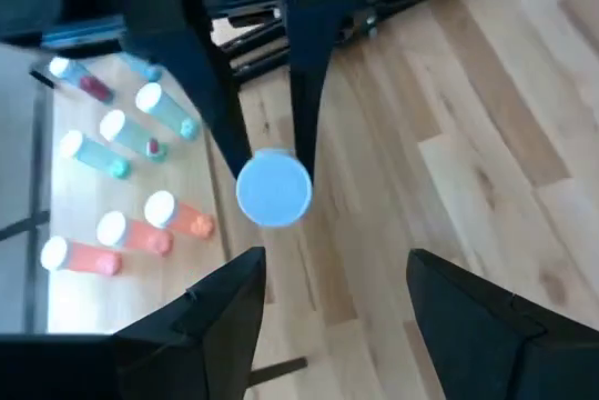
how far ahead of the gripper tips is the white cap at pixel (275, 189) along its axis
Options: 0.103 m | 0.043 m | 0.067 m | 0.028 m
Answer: 0.028 m
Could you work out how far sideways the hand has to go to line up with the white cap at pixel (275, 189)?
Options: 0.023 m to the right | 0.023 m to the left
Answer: 0.023 m to the left
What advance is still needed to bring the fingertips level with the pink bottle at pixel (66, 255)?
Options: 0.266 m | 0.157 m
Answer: 0.157 m
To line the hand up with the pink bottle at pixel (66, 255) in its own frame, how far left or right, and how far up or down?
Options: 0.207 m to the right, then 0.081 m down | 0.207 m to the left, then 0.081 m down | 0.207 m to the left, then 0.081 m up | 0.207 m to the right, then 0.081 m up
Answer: 0.207 m to the left, then 0.081 m down
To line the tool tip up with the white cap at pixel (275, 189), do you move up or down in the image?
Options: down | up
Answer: up
